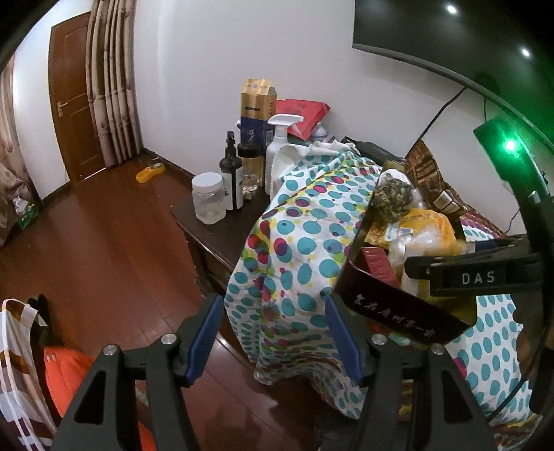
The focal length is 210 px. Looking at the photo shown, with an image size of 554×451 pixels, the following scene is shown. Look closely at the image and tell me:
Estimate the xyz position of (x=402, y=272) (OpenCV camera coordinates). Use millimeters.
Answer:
(138, 35, 196)

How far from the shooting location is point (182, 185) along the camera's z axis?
4.850 ft

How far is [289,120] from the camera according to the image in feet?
1.500

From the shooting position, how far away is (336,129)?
0.596m

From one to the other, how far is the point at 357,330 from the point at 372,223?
0.207 metres

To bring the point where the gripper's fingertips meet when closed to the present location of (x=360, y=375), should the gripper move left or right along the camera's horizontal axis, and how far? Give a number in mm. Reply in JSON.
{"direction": "right", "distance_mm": 30}

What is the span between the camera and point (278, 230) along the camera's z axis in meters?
0.274

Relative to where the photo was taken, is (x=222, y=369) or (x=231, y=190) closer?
(x=231, y=190)

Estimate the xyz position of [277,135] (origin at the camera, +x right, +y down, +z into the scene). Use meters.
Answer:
(0.010, -0.259, 0.484)

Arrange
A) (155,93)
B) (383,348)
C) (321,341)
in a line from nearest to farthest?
(383,348)
(321,341)
(155,93)

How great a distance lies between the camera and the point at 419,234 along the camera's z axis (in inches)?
7.53

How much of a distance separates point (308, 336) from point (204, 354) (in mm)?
236

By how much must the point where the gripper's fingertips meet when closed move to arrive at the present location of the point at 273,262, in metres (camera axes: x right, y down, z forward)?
(0.000, -0.005, 0.146)

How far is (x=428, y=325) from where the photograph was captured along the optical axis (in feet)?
0.465

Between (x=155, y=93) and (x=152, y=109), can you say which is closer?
(x=155, y=93)

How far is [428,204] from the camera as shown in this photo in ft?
0.876

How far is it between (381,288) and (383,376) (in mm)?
115

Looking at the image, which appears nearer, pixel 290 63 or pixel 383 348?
pixel 383 348

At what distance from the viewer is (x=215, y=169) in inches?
47.73

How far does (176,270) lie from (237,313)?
2.133 ft

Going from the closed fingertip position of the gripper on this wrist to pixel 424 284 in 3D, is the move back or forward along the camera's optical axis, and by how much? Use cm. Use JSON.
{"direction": "forward", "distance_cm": 2.0}

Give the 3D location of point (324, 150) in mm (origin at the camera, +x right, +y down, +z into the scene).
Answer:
(118, -207, 453)

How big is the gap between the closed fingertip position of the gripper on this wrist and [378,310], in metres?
0.107

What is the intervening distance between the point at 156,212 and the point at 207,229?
0.989 meters

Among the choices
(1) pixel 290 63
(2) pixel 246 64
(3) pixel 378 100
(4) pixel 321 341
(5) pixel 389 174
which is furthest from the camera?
(2) pixel 246 64

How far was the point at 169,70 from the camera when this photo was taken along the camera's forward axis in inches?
38.87

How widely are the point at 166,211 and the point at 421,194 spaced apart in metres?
1.352
